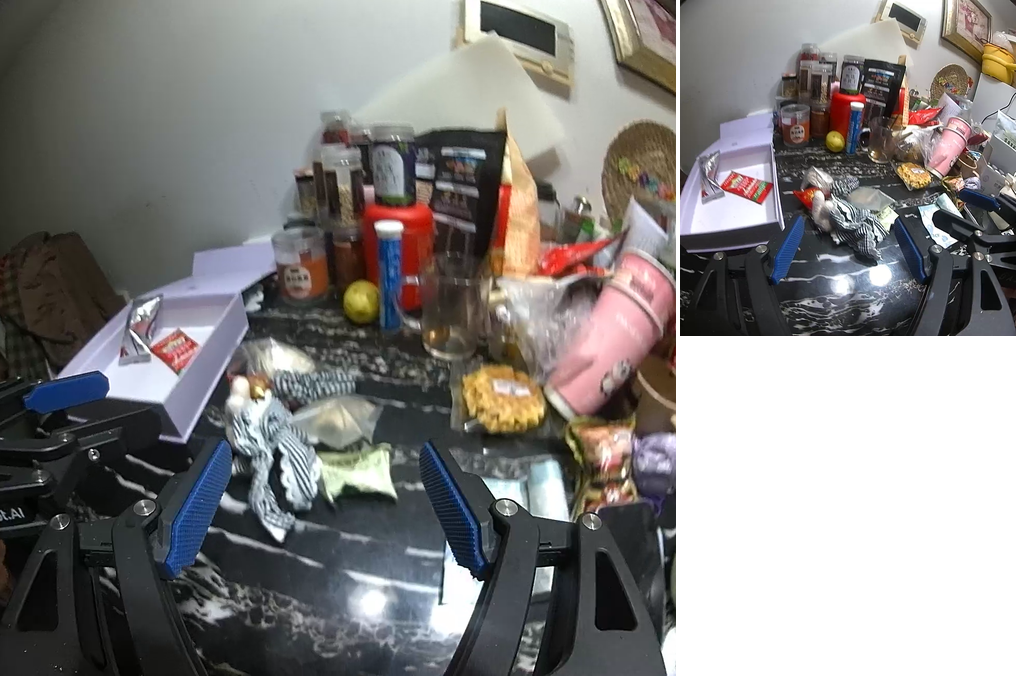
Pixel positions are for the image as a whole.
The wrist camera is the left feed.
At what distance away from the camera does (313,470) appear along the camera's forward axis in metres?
0.238

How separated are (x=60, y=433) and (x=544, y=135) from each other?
72.2 cm

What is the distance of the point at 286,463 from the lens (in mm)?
220

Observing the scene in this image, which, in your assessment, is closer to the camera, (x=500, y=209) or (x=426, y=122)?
(x=500, y=209)

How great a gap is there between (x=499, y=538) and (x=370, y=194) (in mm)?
483

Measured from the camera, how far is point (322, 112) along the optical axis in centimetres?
52.3

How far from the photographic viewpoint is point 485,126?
0.444 metres

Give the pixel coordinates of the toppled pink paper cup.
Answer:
(613, 342)

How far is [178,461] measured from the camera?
277 millimetres

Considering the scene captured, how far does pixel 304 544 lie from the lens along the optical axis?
0.207 metres

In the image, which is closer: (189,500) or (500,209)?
(189,500)

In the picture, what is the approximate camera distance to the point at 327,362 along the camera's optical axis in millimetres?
391

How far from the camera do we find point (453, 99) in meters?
0.434

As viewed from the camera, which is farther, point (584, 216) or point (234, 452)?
point (584, 216)

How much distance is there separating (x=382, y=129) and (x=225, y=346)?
0.353 m

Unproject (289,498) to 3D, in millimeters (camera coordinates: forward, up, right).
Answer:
(213, -117, -35)

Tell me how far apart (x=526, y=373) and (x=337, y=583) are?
28.4 cm

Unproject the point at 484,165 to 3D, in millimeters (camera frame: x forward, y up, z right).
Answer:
(335, 222, 187)
